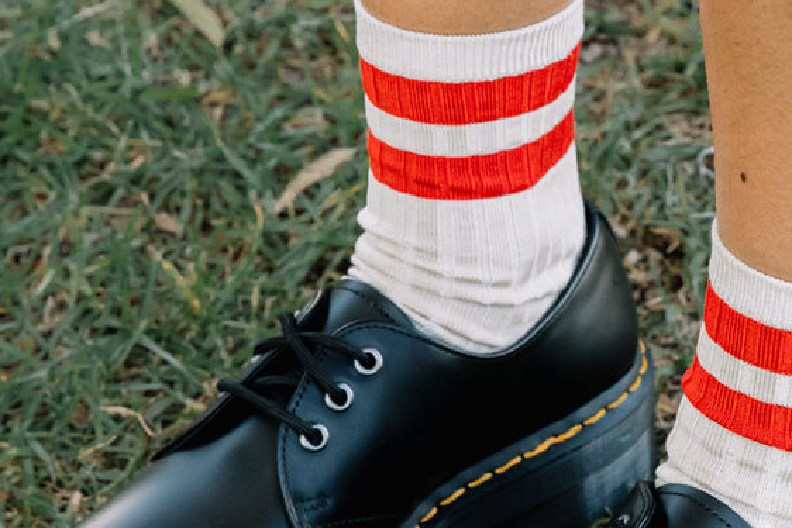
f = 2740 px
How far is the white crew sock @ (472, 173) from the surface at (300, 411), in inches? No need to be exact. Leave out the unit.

4

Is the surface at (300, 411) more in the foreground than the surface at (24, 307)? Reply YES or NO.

YES.

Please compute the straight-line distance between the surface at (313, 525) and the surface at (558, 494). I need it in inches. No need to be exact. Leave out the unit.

4

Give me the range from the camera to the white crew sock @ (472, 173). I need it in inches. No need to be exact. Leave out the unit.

35

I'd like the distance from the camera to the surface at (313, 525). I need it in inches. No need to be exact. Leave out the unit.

35

